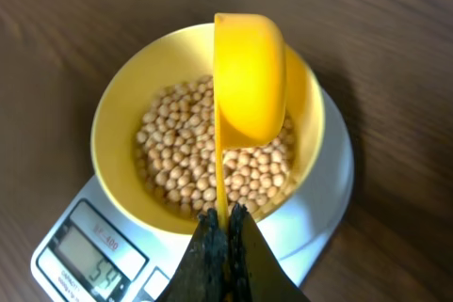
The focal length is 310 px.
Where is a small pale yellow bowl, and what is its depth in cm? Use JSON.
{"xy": [173, 61], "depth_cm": 18.7}
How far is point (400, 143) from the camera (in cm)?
21.4
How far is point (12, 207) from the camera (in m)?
0.247
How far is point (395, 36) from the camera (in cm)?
24.9
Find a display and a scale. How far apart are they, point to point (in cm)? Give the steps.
Display: pixel (85, 258), depth ≈ 20.1 cm
Scale: pixel (104, 261), depth ≈ 19.7 cm
Gap across the image ≈ 1.4 cm
Depth gap = 20.1 − 19.7 = 0.4 cm
Distance = √(gap across the image² + depth gap²) = √(1.4² + 0.4²) = 1.5 cm
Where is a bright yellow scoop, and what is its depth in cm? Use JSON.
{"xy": [249, 39], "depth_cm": 11.9}
